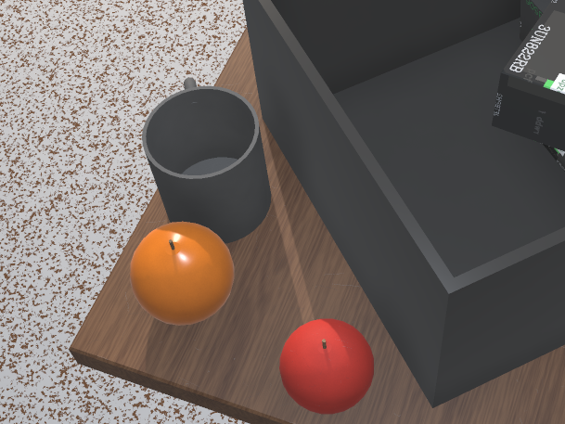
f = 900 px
**Question:** Could you estimate how far the mug at <207, 147> is from the camera? (Unit: inches) Round it.
**Answer:** 30 inches.

**Question:** How much distance lies between the point at <93, 310> and the mug at <207, 147>, point to point? (Unit: inches) Round it.
**Answer:** 7 inches.

**Question:** Which has the lower depth value, the point at <93, 310> or the point at <19, 344>?
**Answer:** The point at <93, 310>.

